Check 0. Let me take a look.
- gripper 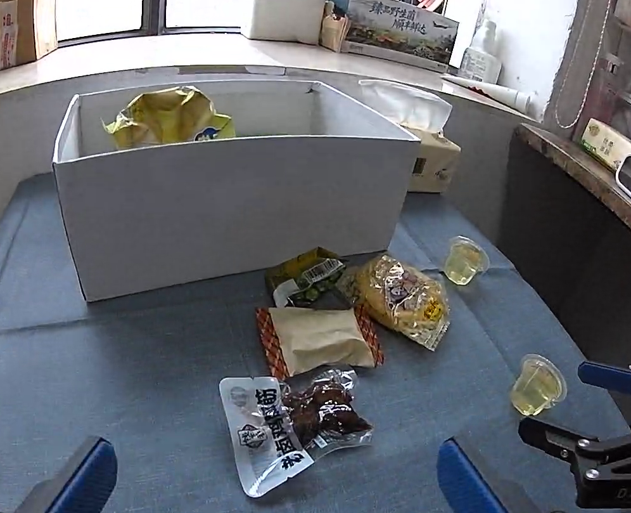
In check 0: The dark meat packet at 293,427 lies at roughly 208 millimeters from the camera.
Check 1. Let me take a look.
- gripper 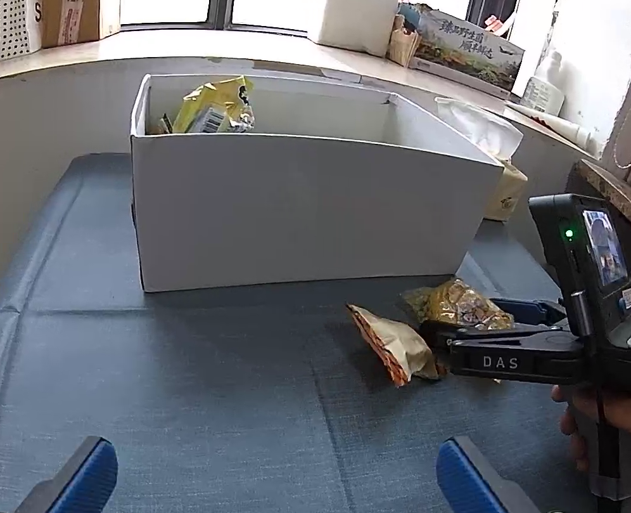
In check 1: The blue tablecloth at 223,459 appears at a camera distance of 179 millimeters.
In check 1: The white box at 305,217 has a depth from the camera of 270 millimeters.
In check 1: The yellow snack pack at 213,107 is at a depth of 292 millimeters.
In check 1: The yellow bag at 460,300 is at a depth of 300 millimeters.
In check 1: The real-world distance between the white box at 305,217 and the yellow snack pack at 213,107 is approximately 121 millimeters.
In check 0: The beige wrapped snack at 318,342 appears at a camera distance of 255 millimeters.
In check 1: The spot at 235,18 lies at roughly 870 millimeters from the camera.
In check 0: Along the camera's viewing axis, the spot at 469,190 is 738 millimeters out.
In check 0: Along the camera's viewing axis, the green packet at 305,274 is 288 millimeters out.
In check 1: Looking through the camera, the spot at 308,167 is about 246 millimeters away.
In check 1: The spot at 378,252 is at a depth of 315 millimeters.
